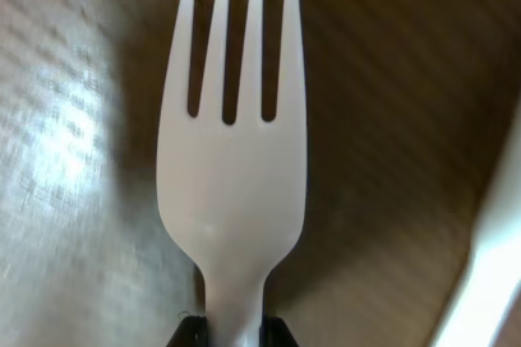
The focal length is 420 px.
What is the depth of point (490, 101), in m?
0.079
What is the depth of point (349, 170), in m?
0.085
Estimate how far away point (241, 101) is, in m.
0.075
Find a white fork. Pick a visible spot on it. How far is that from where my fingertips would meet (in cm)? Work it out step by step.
Where the fingertips would meet: pixel (222, 339), depth ≈ 9.5 cm
White fork: pixel (231, 167), depth ≈ 7.9 cm
Forward = object depth - fingertip depth = 7.9 - 9.5 = -1.6 cm
Right of the fingertips ≈ 0.2 cm
Down from the fingertips ≈ -3.8 cm
Distance = √(forward² + right² + down²) = √((-1.6)² + 0.2² + (-3.8)²) = 4.1 cm
